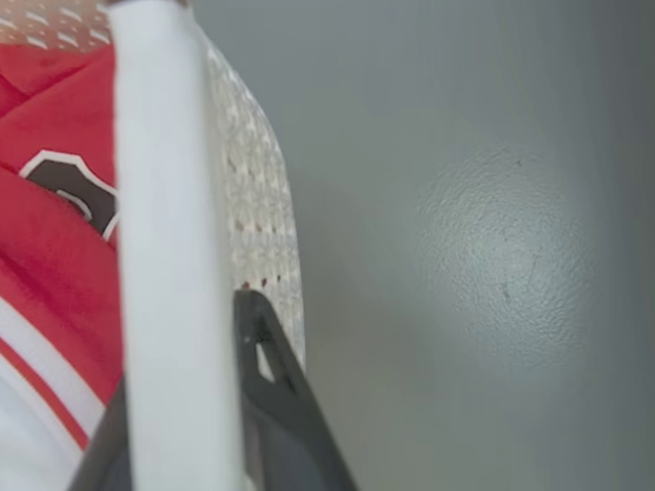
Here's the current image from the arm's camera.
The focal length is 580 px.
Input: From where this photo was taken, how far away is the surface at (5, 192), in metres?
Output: 0.154 m
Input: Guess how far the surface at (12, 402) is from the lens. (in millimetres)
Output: 141 mm
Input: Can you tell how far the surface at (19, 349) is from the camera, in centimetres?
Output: 13.9 cm
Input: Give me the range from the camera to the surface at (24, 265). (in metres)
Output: 0.151 m
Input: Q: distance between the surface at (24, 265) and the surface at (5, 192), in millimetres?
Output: 23 mm
